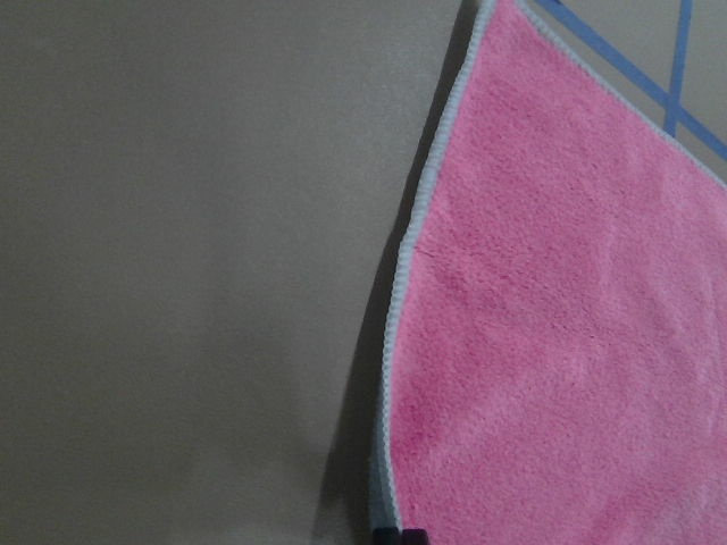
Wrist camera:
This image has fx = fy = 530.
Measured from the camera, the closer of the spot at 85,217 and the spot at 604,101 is the spot at 85,217.
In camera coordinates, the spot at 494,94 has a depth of 224 mm.
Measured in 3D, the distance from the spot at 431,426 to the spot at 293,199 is 93 mm.
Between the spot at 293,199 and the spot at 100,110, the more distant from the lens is the spot at 293,199.
